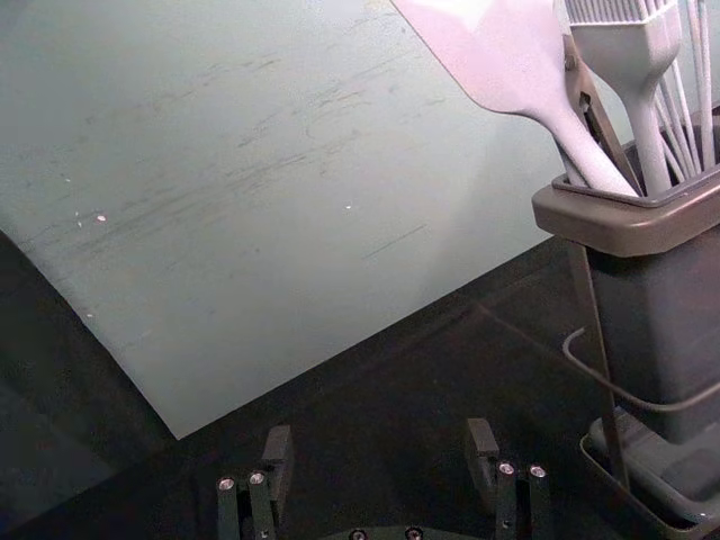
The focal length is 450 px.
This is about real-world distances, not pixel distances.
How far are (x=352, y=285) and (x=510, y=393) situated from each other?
1.453ft

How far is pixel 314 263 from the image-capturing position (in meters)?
0.725

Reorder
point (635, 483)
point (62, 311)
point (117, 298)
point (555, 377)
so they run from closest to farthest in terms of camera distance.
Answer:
point (635, 483) < point (555, 377) < point (62, 311) < point (117, 298)

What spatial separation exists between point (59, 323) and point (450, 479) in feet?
1.787

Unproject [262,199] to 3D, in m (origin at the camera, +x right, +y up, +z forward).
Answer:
(-0.149, 0.096, 0.667)

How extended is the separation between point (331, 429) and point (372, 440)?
0.133 feet

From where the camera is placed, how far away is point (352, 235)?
0.731m

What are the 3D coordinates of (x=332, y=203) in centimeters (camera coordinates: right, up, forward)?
(-4.6, 9.5, 70.2)

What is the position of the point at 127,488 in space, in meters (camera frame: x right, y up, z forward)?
(-0.211, -0.204, 0.396)

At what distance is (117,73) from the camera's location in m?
0.559

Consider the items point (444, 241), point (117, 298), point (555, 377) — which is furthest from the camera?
point (444, 241)

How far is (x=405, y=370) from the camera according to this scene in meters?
0.387

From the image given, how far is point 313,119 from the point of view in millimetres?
653

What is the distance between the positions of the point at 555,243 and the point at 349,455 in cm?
30.3

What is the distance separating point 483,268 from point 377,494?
0.591 meters

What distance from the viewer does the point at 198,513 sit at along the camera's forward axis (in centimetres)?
33.9

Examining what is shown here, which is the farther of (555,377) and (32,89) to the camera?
(32,89)

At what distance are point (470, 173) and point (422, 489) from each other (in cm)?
57.8

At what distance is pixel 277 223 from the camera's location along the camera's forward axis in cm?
68.5

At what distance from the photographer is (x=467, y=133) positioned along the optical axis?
74.0 centimetres

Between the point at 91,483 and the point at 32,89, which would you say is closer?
the point at 32,89

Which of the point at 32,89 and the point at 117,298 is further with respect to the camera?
the point at 117,298

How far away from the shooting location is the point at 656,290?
20.2 cm
